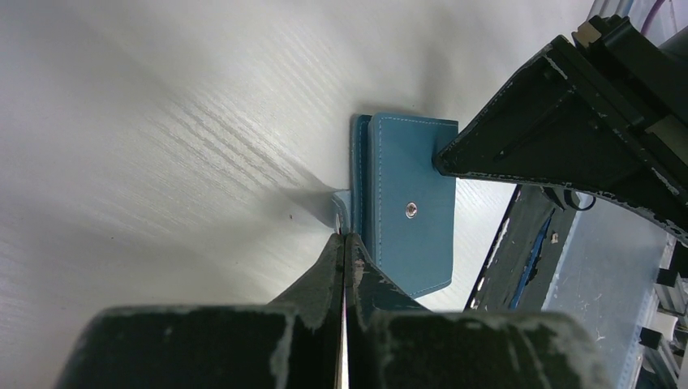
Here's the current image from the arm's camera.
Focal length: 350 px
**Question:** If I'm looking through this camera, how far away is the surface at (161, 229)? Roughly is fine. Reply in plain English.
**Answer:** The surface at (161, 229) sits 5 inches from the camera.

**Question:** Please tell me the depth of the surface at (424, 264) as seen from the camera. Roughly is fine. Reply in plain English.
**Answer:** The surface at (424, 264) is at a depth of 8 inches.

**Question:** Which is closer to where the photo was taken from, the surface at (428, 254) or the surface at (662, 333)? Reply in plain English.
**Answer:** Of the two, the surface at (428, 254) and the surface at (662, 333), the one nearest the camera is the surface at (428, 254).

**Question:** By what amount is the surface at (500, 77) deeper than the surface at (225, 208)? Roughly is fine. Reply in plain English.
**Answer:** Compared with the surface at (225, 208), the surface at (500, 77) is farther from the lens by 5 inches.

